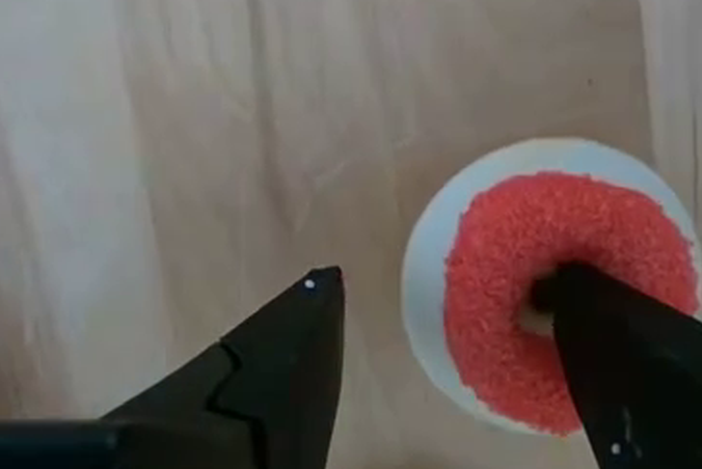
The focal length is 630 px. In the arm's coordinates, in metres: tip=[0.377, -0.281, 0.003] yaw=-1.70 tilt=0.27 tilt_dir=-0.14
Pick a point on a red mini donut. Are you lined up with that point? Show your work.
Red mini donut: at (550, 219)
Going straight down, the gripper lands at: (444, 278)
Offset right in the image ~ 0.017 m
Offset up in the image ~ 0.012 m
Image right, in the arm's axes = (cos(yaw), sin(yaw)) = (cos(-1.70), sin(-1.70)) = (-0.129, -0.992)
Image up, in the arm's axes = (-sin(yaw), cos(yaw)) = (0.992, -0.129)
Move = offset right * image right + offset up * image up = 0.017 * (-0.129, -0.992) + 0.012 * (0.992, -0.129) = (0.010, -0.018) m
New position = tip + move = (0.377, -0.281) + (0.010, -0.018) = (0.387, -0.299) m
Distance to move = sqrt(0.010**2 + (-0.018)**2) = 0.021 m
Lined up (within 0.02 m)? 0.021 >= 0.02, so no
